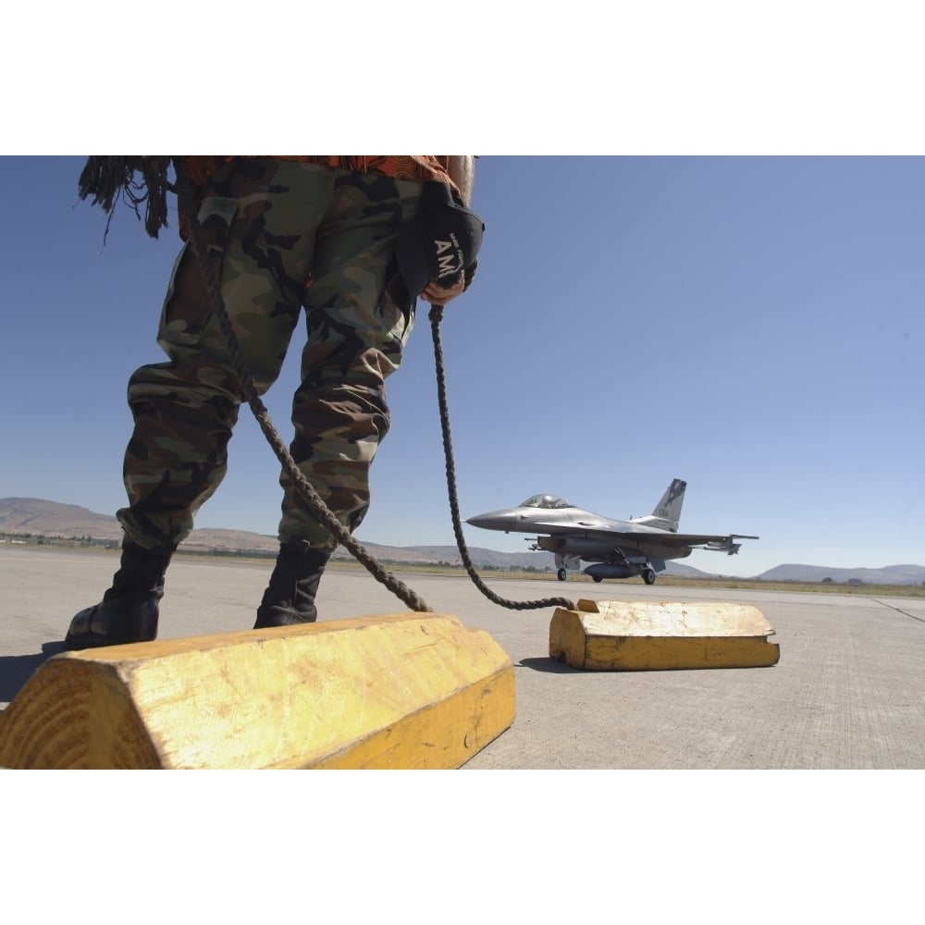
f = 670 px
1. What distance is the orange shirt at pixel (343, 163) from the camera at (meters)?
The orange shirt at pixel (343, 163) has a depth from the camera of 1.37m.
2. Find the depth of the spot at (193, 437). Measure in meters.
The spot at (193, 437) appears at a camera distance of 1.30m.
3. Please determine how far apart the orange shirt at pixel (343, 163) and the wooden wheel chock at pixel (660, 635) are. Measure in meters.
The 3D distance between the orange shirt at pixel (343, 163) and the wooden wheel chock at pixel (660, 635) comes to 1.26m.
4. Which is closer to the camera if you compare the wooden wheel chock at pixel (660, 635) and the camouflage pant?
The wooden wheel chock at pixel (660, 635) and the camouflage pant differ in depth, and the closer of them is the camouflage pant.
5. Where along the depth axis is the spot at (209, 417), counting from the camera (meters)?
The spot at (209, 417) appears at a camera distance of 1.32m.
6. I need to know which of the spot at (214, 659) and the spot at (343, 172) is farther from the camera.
Looking at the spot at (214, 659) and the spot at (343, 172), the one further back is the spot at (343, 172).
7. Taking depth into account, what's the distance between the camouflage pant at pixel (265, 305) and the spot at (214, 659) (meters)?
The distance of the camouflage pant at pixel (265, 305) from the spot at (214, 659) is about 0.84m.
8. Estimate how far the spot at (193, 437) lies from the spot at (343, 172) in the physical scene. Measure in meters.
The spot at (193, 437) lies at a distance from the spot at (343, 172) of about 0.61m.
